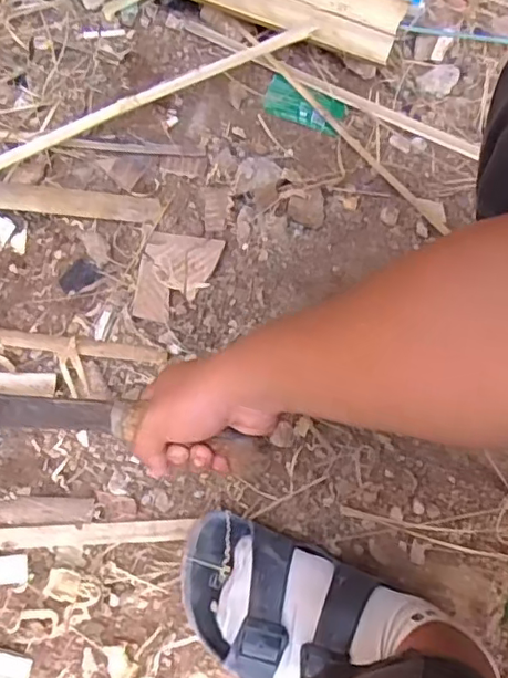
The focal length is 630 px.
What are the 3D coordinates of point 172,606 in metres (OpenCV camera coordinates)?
(-0.073, 0.234, 0.594)

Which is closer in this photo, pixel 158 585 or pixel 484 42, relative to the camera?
pixel 158 585

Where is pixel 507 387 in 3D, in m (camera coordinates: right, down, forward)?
(0.113, 0.021, 0.287)

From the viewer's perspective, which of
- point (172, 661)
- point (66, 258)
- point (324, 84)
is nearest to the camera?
point (172, 661)

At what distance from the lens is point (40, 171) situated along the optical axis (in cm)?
70.5

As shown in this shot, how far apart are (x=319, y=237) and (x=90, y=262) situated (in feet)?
0.83

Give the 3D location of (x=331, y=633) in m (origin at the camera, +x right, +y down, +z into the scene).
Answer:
(0.060, 0.227, 0.529)

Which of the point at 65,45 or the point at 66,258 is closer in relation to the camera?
the point at 66,258

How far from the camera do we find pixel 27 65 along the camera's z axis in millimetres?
750

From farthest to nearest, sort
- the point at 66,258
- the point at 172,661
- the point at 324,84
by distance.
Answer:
the point at 324,84
the point at 66,258
the point at 172,661

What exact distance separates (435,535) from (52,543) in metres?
0.35

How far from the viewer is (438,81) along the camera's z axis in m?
0.78

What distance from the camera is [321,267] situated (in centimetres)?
69.8

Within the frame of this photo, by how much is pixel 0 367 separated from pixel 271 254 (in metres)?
0.30

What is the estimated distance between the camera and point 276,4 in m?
0.74

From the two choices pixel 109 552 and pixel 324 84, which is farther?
pixel 324 84

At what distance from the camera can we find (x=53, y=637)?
581 millimetres

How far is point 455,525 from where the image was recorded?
628 mm

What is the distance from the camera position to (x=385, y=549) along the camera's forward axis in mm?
621

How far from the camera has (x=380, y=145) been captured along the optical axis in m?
0.75

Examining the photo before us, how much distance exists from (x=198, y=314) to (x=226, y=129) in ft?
0.78

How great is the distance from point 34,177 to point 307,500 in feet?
1.50

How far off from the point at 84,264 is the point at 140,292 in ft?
0.23
